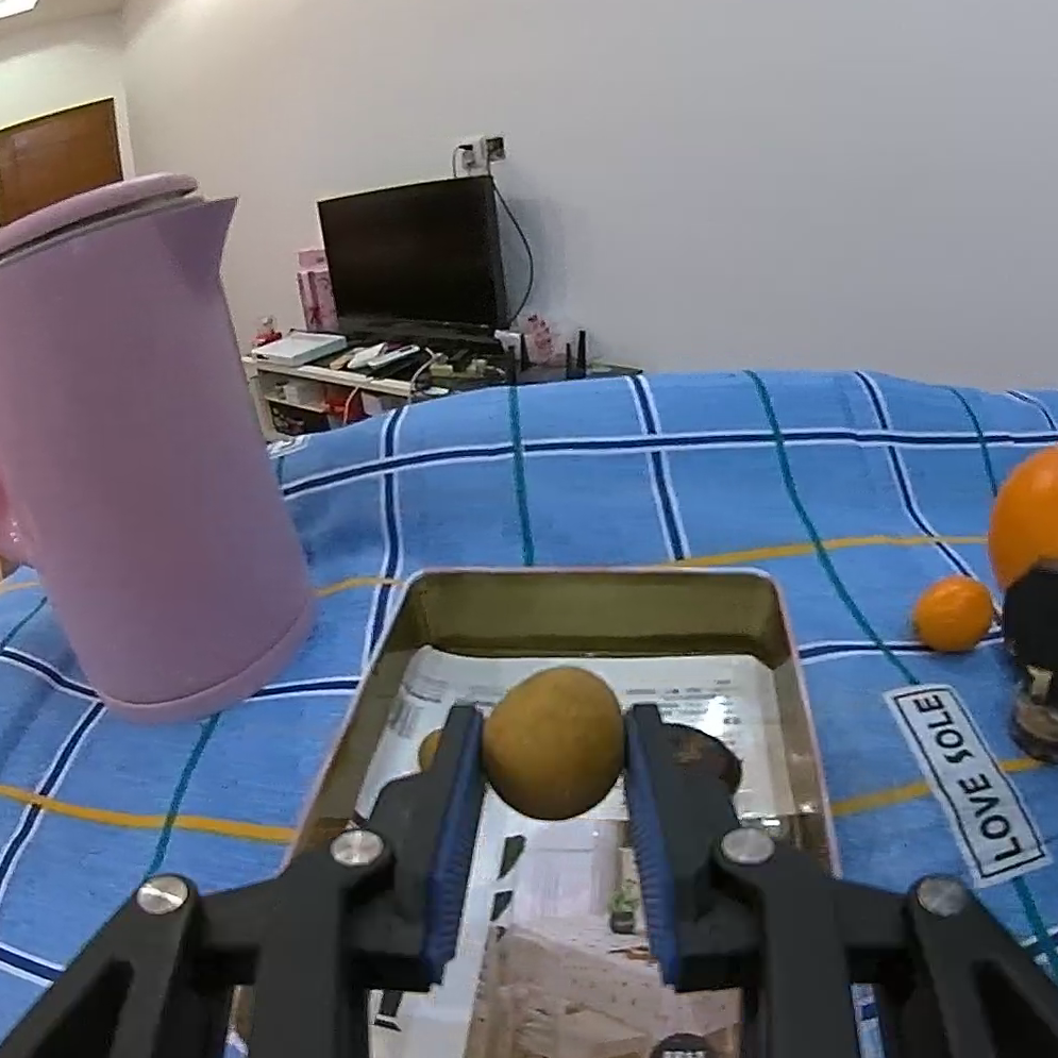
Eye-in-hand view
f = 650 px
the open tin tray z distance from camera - 26.7 centimetres
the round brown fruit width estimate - 2.5 centimetres
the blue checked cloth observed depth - 36.3 centimetres
